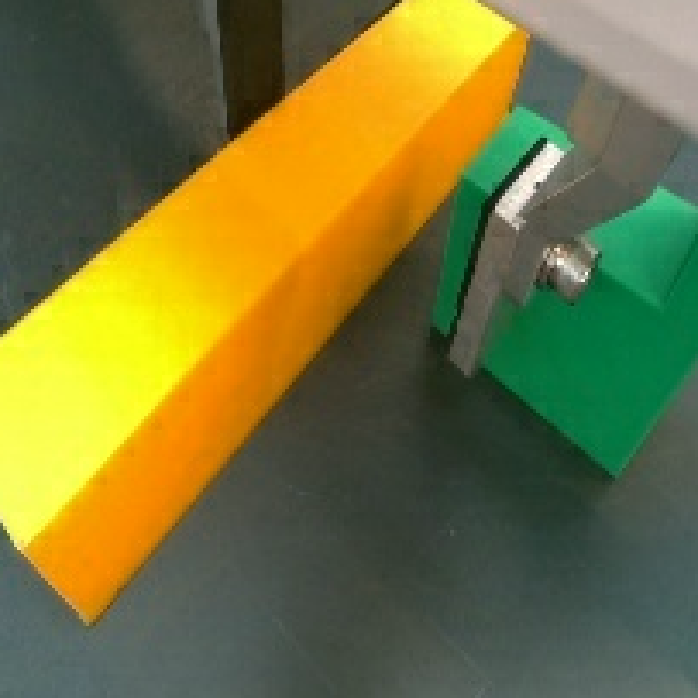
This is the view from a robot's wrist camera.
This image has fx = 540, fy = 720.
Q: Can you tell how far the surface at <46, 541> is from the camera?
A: About 98 mm
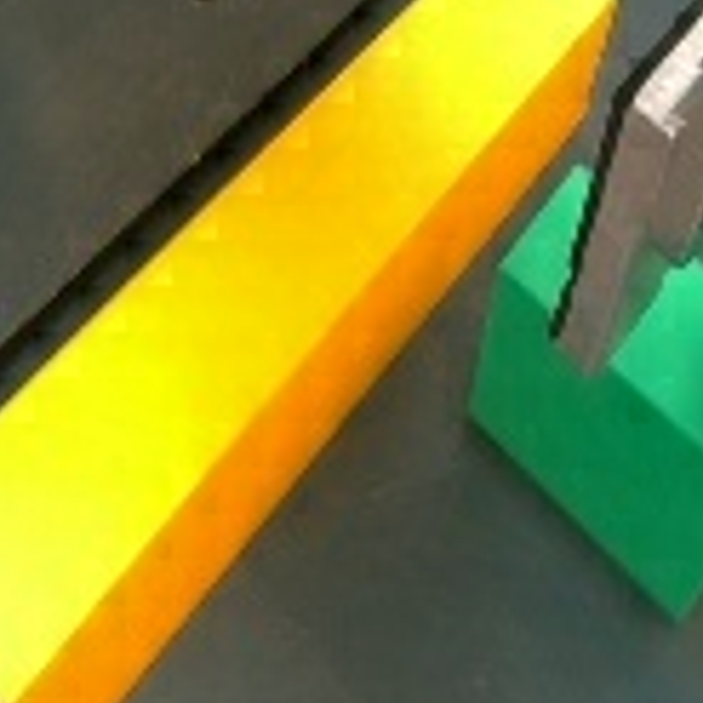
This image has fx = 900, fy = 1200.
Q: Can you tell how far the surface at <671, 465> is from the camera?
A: About 179 mm
